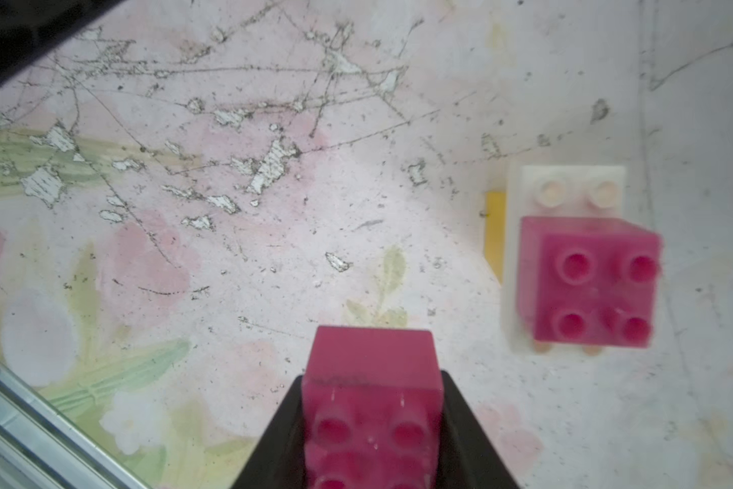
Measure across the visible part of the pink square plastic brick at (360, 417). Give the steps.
Real size ≈ 3.1 cm
Edges: (304, 417), (440, 417)
Size in pixels = 440 - 304 = 136 px
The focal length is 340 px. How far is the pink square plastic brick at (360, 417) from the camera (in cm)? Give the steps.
Distance from the camera = focal length × real size / size in pixels = 340 × 3.1 / 136 = 7.8 cm
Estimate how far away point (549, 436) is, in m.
0.185
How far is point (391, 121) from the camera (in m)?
0.173
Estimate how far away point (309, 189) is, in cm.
18.4
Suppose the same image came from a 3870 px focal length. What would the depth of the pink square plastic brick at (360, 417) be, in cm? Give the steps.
Distance from the camera = focal length × real size / size in pixels = 3870 × 3.1 / 136 = 88.2 cm
